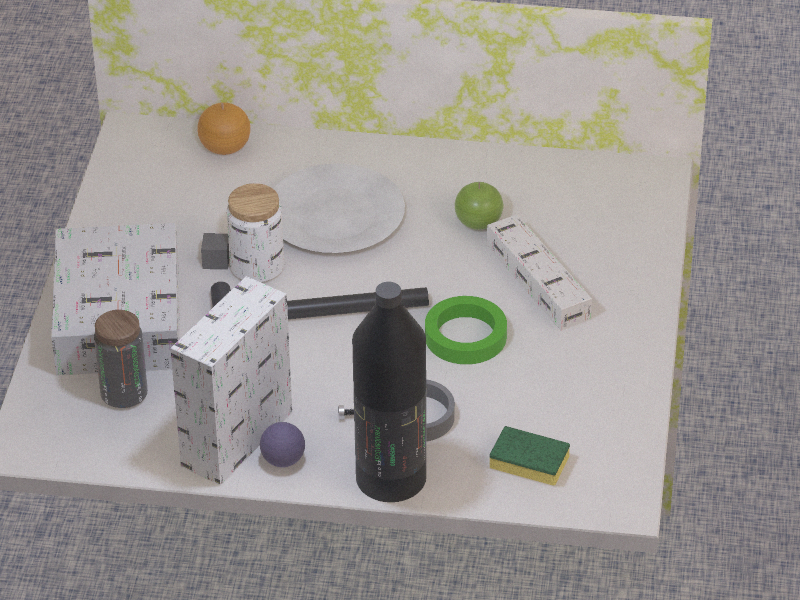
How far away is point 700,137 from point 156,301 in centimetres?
82.9

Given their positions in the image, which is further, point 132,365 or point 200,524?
point 200,524

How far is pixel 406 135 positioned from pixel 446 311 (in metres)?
0.40

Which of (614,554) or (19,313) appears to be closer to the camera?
(614,554)

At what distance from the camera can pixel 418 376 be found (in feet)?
10.46

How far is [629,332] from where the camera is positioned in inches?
139.23

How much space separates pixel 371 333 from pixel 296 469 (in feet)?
0.92

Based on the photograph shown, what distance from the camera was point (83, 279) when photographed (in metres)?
3.52

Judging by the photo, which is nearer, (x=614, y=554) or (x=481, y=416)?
(x=481, y=416)

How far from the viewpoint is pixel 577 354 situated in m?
3.51

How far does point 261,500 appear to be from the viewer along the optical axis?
10.877 ft

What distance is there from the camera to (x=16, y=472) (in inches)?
131.99

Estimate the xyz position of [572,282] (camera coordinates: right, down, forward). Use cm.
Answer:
(22.8, -2.3, 355.4)

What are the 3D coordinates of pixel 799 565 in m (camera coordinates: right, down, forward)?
(0.627, 0.417, 4.210)

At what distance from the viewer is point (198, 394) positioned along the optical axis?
3.25m

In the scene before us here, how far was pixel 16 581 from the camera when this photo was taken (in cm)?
419.9

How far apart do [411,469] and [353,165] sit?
641 mm
